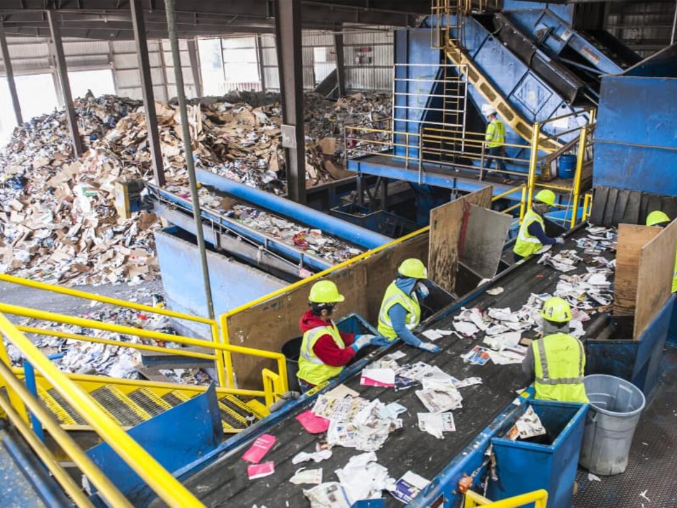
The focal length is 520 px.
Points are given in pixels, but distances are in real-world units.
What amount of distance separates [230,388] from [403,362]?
1770 millimetres

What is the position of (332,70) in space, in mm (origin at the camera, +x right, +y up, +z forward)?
(-352, 10848, 30939)

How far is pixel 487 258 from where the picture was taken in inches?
274

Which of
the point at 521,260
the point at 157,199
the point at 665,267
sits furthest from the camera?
the point at 157,199

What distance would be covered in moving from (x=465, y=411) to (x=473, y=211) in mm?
3640

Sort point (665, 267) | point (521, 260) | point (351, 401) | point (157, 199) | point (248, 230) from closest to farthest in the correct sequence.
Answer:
point (351, 401) → point (665, 267) → point (521, 260) → point (248, 230) → point (157, 199)

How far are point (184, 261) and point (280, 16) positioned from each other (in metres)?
4.80

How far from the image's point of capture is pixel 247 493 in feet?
10.3

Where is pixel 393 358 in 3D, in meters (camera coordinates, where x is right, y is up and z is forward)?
(0.47, -0.90, 4.49)

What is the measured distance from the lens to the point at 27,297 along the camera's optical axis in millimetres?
11117

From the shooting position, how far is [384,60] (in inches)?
1141

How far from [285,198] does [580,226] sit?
5.04 meters

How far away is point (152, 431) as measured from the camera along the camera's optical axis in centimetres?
350

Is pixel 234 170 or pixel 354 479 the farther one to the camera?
pixel 234 170

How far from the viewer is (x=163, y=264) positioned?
993 cm

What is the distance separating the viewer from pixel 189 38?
31798 millimetres

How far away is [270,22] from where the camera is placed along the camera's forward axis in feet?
77.3

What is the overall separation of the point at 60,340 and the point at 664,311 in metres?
8.85

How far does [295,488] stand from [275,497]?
13cm

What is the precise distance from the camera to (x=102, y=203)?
13592 millimetres

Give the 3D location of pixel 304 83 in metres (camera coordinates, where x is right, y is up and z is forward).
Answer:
(-2.08, 10.45, 31.99)

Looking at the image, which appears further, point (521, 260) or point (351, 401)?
point (521, 260)
